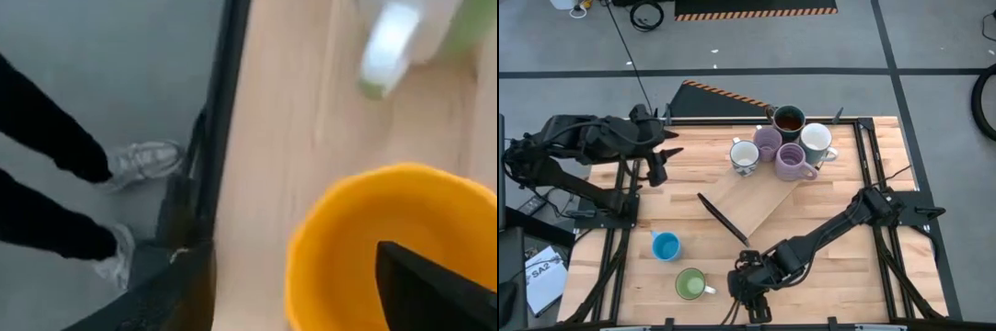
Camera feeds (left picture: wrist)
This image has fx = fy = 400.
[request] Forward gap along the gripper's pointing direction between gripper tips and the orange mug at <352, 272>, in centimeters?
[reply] 9.1 cm
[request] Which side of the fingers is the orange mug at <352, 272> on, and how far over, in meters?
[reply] right by 0.038 m
